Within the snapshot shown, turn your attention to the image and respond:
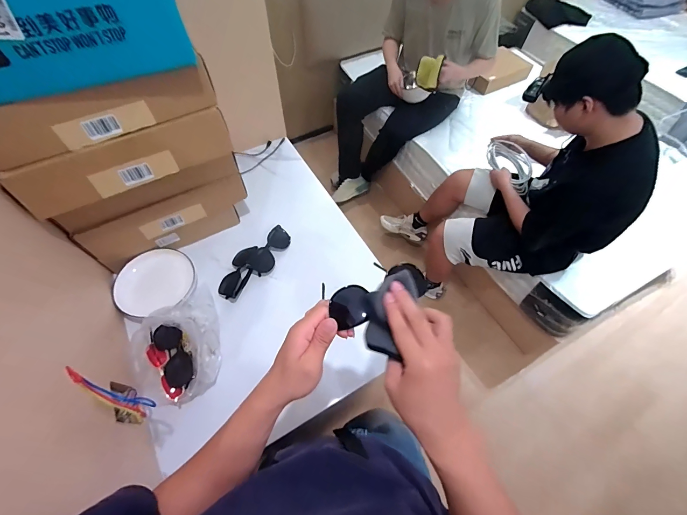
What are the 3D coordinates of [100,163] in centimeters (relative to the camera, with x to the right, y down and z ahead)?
(-41.4, -16.0, 53.9)

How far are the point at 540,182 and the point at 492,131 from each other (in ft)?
1.77

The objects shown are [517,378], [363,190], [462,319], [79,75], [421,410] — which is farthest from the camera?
[363,190]

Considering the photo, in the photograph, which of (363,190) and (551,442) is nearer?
(551,442)

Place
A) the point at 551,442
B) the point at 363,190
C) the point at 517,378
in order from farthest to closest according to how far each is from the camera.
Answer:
the point at 363,190
the point at 517,378
the point at 551,442

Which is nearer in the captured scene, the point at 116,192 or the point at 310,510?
the point at 310,510

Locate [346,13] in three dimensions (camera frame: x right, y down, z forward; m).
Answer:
(0.019, -1.343, 1.742)

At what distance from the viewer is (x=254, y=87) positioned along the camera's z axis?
0.81 meters

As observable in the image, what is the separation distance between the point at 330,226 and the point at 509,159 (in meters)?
0.93

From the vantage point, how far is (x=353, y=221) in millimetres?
2116

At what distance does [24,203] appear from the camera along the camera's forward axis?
51.7 cm

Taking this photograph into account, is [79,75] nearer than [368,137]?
Yes

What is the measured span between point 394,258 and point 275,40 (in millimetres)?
1418

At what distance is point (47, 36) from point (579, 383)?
2.18 meters

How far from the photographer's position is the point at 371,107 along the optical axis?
1836mm

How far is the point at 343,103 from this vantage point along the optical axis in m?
1.91

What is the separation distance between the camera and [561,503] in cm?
114.1

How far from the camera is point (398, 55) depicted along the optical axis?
1.69m

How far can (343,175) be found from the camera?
2.02 m

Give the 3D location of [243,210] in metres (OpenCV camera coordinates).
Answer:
(-0.276, -0.129, 0.868)

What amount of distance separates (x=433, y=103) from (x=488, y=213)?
2.177 feet

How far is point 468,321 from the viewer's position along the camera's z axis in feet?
5.87

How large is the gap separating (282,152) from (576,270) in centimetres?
119.6
